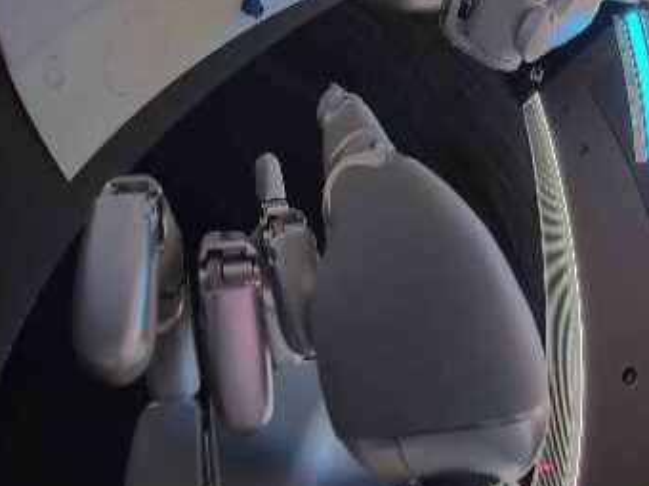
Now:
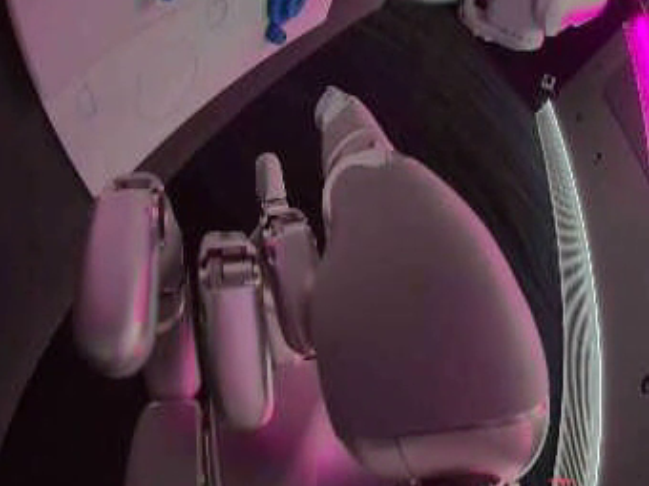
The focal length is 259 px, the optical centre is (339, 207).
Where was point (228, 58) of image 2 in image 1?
[201, 30]
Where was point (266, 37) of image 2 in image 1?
[242, 9]
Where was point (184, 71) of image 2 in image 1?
[153, 42]
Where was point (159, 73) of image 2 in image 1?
[127, 43]
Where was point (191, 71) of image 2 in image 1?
[162, 42]
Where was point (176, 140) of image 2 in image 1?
[148, 115]
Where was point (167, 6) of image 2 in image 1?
out of view
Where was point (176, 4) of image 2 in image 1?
out of view
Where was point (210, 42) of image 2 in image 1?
[182, 13]
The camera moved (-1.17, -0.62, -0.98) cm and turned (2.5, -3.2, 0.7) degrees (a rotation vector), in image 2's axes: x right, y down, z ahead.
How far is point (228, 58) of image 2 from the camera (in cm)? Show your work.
Match in image 1: (201, 30)
Lens distortion: too large to triangulate
Depth by eye ≈ 23.8 cm
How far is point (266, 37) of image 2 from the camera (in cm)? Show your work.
Match in image 1: (242, 9)
Lens distortion: too large to triangulate
Depth by eye ≈ 27.4 cm
